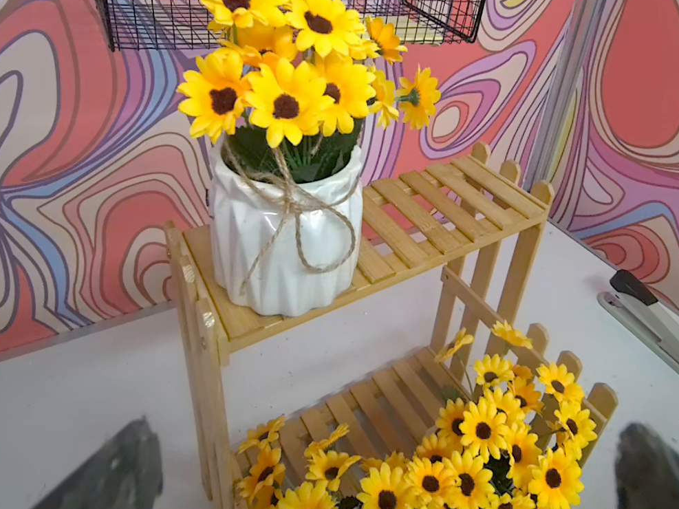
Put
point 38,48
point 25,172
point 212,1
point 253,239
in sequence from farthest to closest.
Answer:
point 25,172, point 38,48, point 253,239, point 212,1

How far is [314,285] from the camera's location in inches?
10.51

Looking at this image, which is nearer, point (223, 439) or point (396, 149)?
point (223, 439)

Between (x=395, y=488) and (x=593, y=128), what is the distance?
769mm

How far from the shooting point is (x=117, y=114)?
542mm

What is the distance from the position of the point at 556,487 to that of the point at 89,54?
57.0 cm

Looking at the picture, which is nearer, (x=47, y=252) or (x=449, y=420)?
(x=449, y=420)

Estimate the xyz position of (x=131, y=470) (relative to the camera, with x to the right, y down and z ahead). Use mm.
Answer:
(-39, 37, 97)

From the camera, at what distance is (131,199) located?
1.982 ft

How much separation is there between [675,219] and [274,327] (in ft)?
2.510

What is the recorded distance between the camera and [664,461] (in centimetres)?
8.2

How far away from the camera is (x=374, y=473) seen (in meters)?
0.322

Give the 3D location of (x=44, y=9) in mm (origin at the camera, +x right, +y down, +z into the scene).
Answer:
(-292, -229, 457)

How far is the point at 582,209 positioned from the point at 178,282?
0.841 metres

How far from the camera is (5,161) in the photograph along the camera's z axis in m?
0.516

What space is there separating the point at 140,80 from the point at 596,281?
74.0cm

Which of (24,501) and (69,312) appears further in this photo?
(69,312)

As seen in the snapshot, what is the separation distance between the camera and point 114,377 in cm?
58.8

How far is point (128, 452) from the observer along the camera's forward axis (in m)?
0.096

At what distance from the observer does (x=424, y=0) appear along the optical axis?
63.6 cm

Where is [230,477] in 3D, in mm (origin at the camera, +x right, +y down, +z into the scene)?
(-72, 140, 346)

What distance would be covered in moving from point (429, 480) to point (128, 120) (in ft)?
1.568

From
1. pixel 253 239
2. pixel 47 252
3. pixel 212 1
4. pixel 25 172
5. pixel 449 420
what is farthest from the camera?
pixel 47 252
